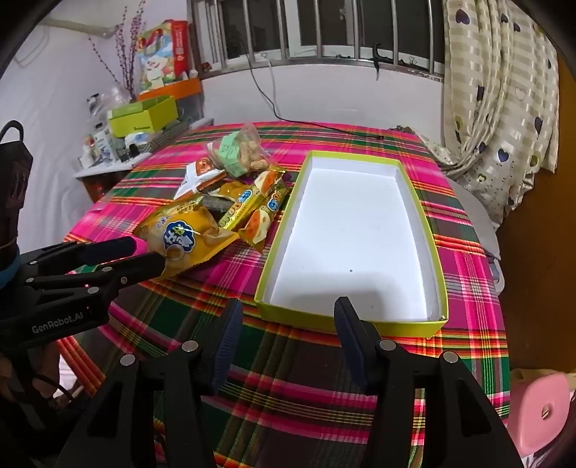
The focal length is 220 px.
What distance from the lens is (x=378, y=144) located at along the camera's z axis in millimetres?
452

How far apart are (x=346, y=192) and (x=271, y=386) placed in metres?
0.260

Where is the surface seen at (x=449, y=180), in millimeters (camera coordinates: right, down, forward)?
(579, -229, 613)

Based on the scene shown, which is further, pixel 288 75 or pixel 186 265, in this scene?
pixel 288 75

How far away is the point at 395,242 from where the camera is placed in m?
0.227

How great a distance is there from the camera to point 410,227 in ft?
0.793

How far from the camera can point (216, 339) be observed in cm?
7.7

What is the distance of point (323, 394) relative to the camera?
133mm

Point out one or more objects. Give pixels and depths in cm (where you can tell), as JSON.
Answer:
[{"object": "green label", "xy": [238, 153], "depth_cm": 26.6}, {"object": "side shelf", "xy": [108, 169], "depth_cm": 60.5}, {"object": "black cable", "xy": [303, 122]}, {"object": "long yellow stick pack", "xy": [245, 209], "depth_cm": 24.8}, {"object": "curtain", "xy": [497, 108]}, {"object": "big yellow bag", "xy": [187, 241], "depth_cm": 20.4}]

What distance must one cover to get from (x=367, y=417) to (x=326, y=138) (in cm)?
53.0

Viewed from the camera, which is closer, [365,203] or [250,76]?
[365,203]

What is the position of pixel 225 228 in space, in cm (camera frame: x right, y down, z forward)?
(-6.4, -1.7, 22.3)

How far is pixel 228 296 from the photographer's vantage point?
0.201 metres

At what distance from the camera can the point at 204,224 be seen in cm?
20.9

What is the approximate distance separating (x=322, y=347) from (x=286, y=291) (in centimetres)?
6.1

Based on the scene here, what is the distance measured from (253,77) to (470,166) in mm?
915

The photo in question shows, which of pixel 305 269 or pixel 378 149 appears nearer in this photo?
pixel 305 269

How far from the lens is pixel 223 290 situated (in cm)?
20.6
